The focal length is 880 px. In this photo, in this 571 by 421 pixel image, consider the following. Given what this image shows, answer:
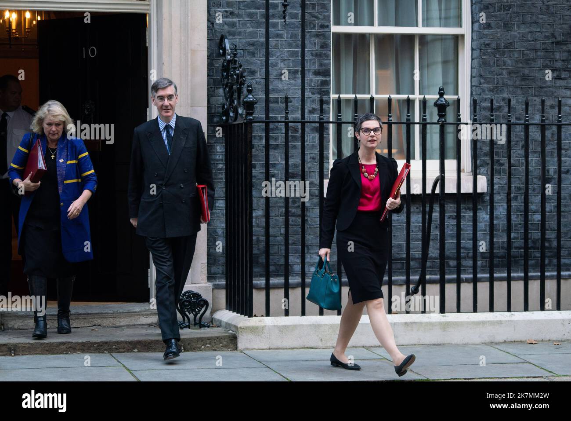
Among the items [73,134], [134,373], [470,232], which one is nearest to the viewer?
[134,373]

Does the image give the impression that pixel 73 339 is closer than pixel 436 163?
Yes

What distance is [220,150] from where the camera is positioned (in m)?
8.48

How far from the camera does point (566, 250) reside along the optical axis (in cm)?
933

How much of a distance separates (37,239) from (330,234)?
8.02ft

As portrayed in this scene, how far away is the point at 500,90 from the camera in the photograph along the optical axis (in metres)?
9.13

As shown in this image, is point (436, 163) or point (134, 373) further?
point (436, 163)

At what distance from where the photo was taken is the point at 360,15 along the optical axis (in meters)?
9.14

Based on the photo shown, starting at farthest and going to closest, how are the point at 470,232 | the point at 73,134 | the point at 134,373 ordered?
the point at 470,232, the point at 73,134, the point at 134,373

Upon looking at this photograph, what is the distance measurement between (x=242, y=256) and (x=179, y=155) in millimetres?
1176

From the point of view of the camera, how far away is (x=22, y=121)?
850 centimetres

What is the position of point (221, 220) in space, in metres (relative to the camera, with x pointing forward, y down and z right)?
(8.50, 0.10, -0.62)

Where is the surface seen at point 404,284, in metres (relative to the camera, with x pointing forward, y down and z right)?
(8.88, 0.75, 1.21)

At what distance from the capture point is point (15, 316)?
775 cm

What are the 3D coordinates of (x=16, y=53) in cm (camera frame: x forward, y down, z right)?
(1564, -279, -482)

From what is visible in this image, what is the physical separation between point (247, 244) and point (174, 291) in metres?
0.88

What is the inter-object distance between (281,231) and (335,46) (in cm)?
205

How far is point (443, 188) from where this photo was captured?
25.1 ft

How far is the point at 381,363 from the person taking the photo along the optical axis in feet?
22.4

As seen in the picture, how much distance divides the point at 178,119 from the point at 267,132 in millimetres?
888

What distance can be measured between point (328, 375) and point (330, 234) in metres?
1.01

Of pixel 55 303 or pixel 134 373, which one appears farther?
pixel 55 303

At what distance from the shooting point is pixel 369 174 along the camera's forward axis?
631 centimetres
